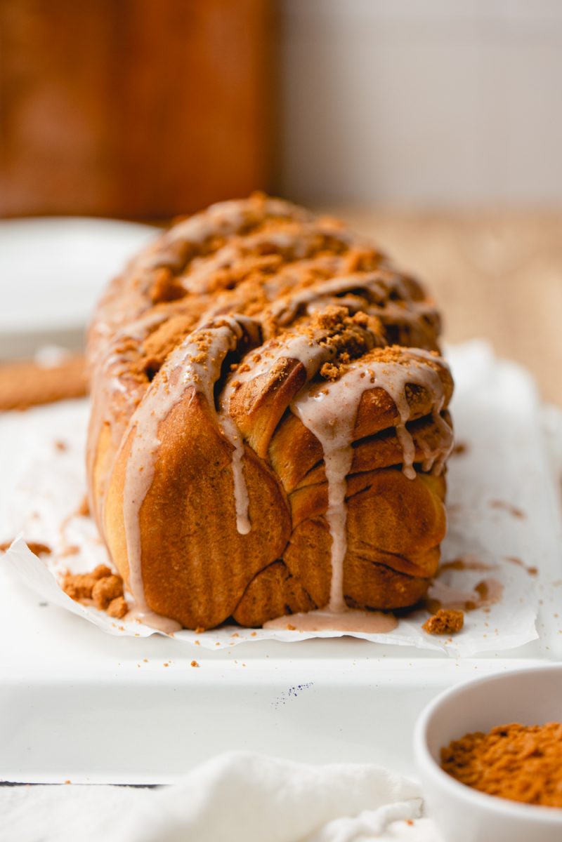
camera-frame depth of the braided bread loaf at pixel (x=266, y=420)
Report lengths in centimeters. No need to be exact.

54 cm

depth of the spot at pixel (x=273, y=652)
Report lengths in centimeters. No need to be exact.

54 cm

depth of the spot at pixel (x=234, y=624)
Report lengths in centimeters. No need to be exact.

56 cm

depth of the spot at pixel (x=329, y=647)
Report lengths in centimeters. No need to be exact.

54 cm

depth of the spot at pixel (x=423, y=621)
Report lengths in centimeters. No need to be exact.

56 cm

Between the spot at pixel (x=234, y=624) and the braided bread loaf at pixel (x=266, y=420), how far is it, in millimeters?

71 mm

